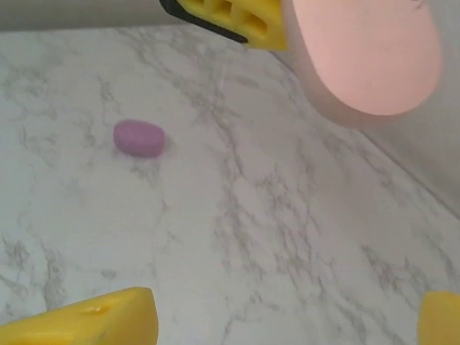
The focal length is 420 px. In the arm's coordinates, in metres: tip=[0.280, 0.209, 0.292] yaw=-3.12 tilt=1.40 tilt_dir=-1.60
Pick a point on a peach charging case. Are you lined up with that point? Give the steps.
Peach charging case: pixel (367, 35)
Going straight down, the gripper lands: below the picture
Gap right in the picture ≈ 0.010 m
Gap up in the picture ≈ 0.058 m
Picture right, in the arm's axes = (cos(yaw), sin(yaw)) = (cos(-3.12), sin(-3.12)) = (-1.000, -0.022)
Picture up, in the arm's axes = (-sin(yaw), cos(yaw)) = (0.022, -1.000)
Move = gap right × picture right + gap up × picture up = 0.010 × (-1.000, -0.022) + 0.058 × (0.022, -1.000) = (-0.009, -0.058) m
Goal = tip + move = (0.280, 0.209) + (-0.009, -0.058) = (0.271, 0.151) m
Length of the move = √((-0.009)² + (-0.058)²) = 0.059 m
Lined up (within 0.02 m)? 0.059 ≥ 0.02, so no
